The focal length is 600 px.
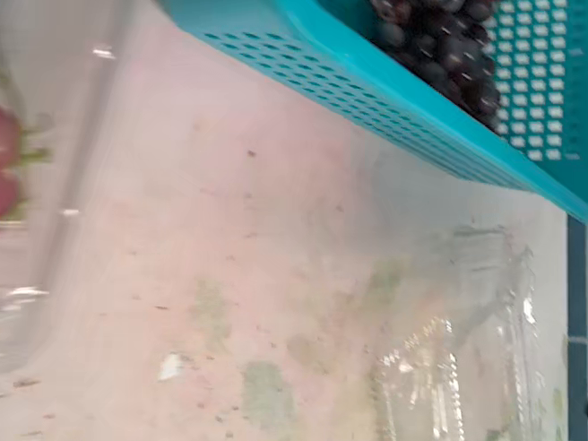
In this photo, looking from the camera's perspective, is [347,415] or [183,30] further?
[347,415]

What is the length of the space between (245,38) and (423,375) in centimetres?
27.0

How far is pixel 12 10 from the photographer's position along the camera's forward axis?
0.776ft

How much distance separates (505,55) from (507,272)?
188mm

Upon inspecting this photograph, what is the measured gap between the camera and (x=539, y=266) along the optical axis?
59.8 centimetres

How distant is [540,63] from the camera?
453 mm

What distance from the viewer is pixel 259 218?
1.048 ft

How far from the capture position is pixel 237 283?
30.8 cm

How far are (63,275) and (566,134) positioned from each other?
0.356m

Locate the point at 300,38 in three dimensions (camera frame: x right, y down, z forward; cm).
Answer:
(0.3, -5.4, 19.5)

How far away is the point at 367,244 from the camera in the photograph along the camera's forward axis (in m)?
0.384

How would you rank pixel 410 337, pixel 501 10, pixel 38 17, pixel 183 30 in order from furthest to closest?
1. pixel 501 10
2. pixel 410 337
3. pixel 183 30
4. pixel 38 17

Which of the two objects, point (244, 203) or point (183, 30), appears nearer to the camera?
point (183, 30)

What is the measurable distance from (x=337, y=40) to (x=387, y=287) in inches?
8.95

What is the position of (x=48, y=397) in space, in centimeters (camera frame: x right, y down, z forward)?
(-9.0, 6.3, 24.3)

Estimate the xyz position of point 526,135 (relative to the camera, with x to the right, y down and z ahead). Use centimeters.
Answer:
(18.3, -6.1, 44.9)

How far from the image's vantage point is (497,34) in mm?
475

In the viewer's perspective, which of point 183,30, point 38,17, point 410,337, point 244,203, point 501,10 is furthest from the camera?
point 501,10

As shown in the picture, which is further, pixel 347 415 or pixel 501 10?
pixel 501 10

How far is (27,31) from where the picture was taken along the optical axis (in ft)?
0.788

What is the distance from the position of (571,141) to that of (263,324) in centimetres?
27.1

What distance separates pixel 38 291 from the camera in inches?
9.48

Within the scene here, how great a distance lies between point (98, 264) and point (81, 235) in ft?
0.044
